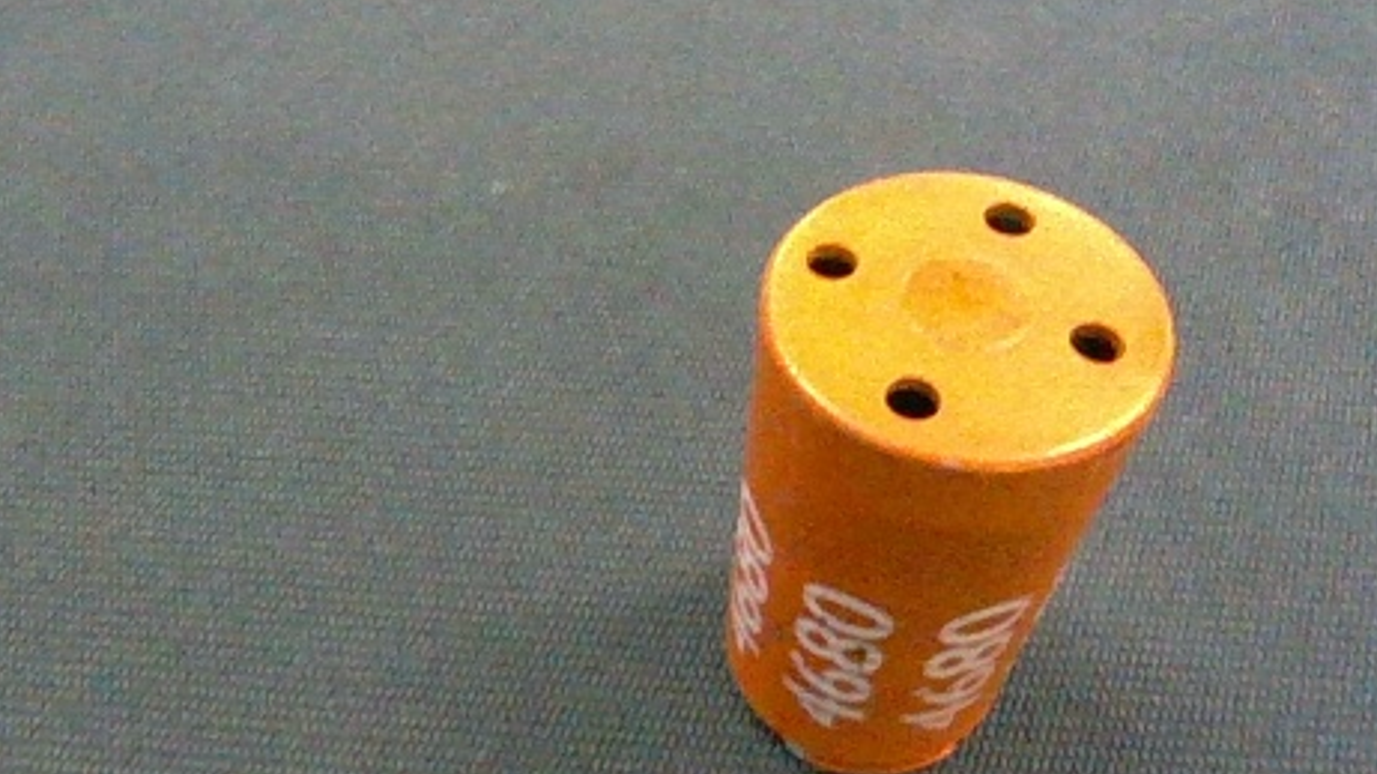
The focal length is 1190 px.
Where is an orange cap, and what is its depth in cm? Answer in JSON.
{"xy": [963, 369], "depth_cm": 12.0}
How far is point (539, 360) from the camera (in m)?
0.222
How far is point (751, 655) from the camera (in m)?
0.167
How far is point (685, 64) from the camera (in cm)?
27.7
